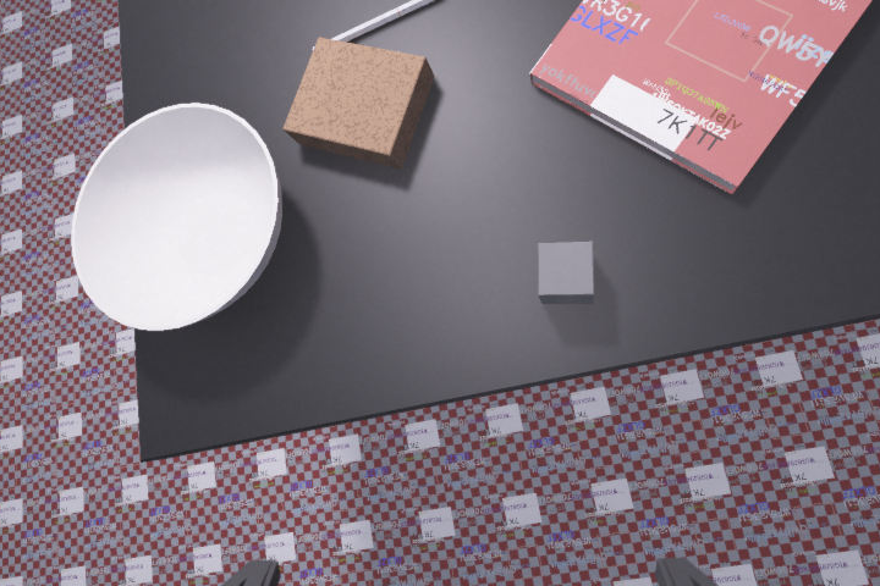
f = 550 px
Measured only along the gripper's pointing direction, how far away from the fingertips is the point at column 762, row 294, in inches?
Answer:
9.5 inches.
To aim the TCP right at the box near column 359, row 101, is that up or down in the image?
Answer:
Up.
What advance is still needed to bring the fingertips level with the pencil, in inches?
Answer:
16.3 inches.
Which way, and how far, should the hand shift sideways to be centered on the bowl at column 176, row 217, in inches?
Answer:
Left 9.4 inches.
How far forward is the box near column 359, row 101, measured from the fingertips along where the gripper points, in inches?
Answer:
13.9 inches.
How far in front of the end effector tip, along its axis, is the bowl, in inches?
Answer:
14.2 inches.
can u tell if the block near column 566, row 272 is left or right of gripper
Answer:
Right.
